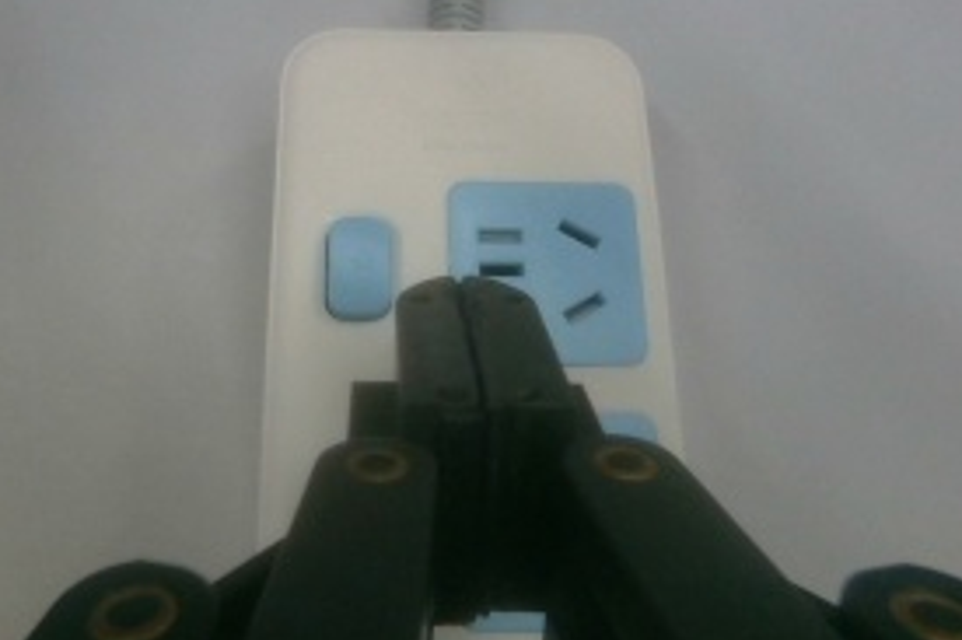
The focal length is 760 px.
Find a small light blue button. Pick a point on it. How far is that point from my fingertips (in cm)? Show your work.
Where the fingertips would meet: at (450, 334), depth ~ 11.2 cm
Small light blue button: at (358, 271), depth ~ 13.5 cm
Ahead = object depth - fingertip depth = 13.5 - 11.2 = 2.3 cm
Right of the fingertips ~ -1.4 cm
Down from the fingertips ~ -1.0 cm
Straight-line distance = sqrt(ahead**2 + right**2 + down**2) = sqrt(2.3**2 + (-1.4)**2 + (-1.0)**2) = 2.9 cm
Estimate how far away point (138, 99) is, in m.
0.176
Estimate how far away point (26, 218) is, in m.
0.166
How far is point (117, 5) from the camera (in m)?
0.183
